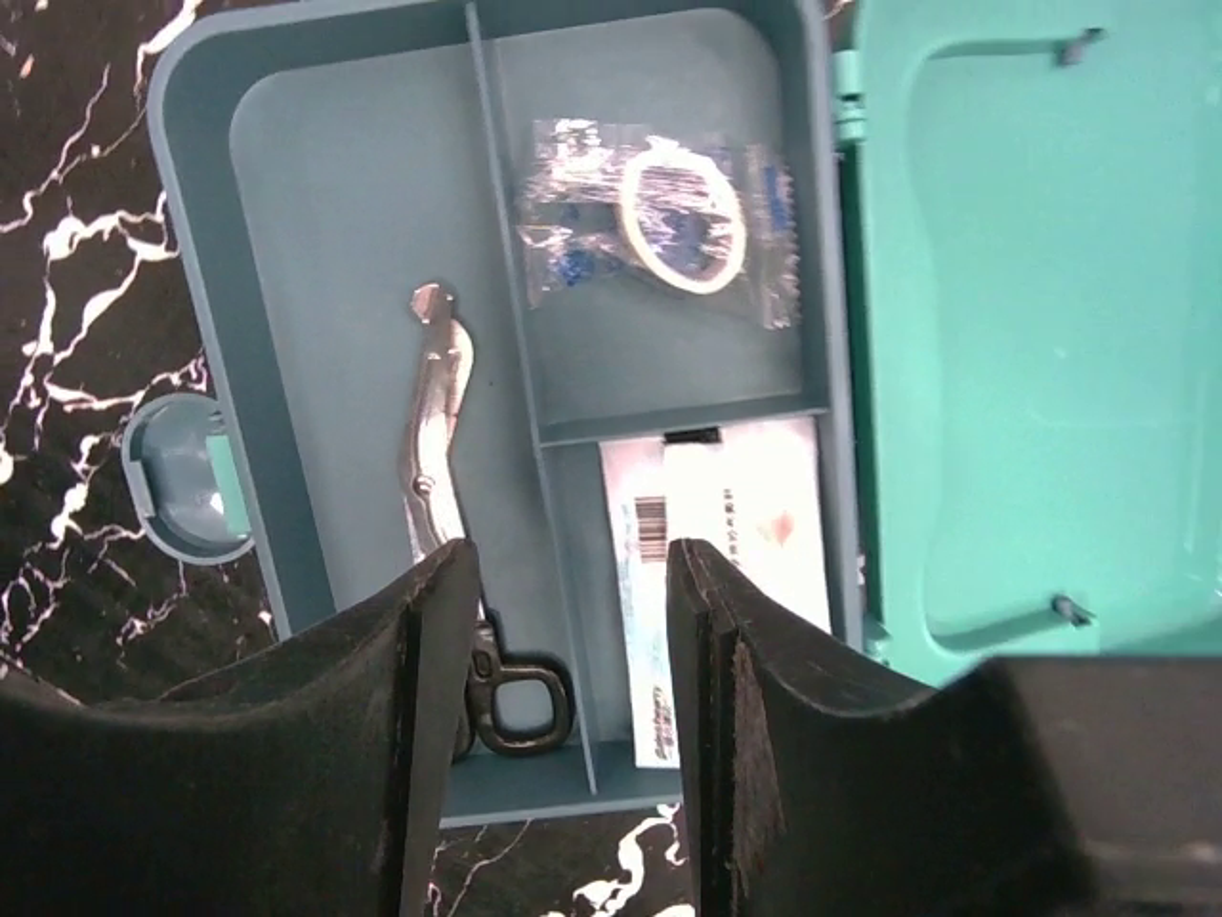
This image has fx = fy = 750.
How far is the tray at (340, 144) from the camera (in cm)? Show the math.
Real span ≈ 15.3 cm
Opposite edges: (225, 423), (846, 382)
Span in pixels = √((846 − 225)² + (423 − 382)²) = 622 px
Depth = focal length × real span ÷ span in pixels = 750 × 15.3 ÷ 622 = 18.4 cm
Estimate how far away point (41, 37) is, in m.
0.284
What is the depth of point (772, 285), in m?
0.189
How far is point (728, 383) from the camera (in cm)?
20.7
